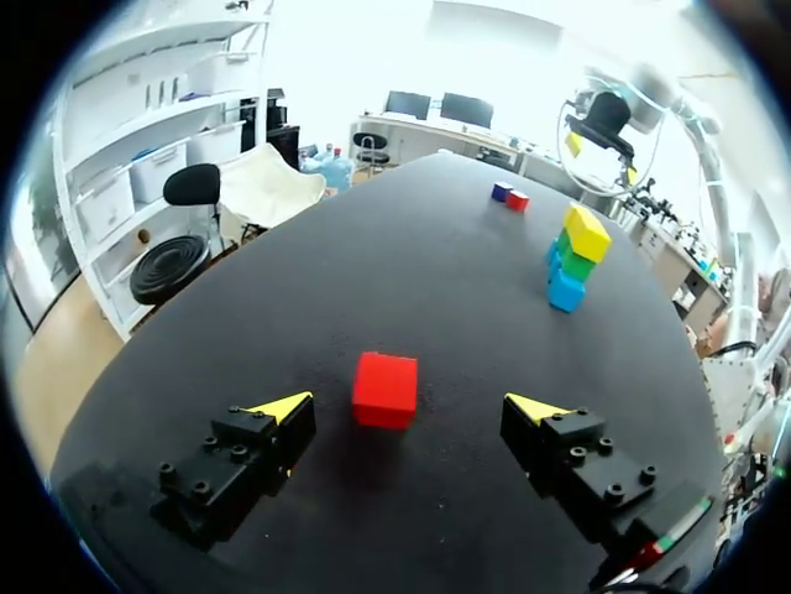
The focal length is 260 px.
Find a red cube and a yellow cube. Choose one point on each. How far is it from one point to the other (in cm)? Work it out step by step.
Red cube: at (386, 383), depth: about 12.6 cm
Yellow cube: at (588, 238), depth: about 19.8 cm
Offset in the image plane: about 20.9 cm
Depth offset = 19.8 - 12.6 = 7.2 cm
Total distance = sqrt(offset in the image plane^2 + depth offset^2) = sqrt(20.9^2 + 7.2^2) = 22.1 cm
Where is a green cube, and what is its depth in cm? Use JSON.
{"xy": [575, 265], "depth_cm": 22.6}
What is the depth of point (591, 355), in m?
0.201
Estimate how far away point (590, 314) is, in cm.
24.9
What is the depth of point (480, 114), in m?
2.354
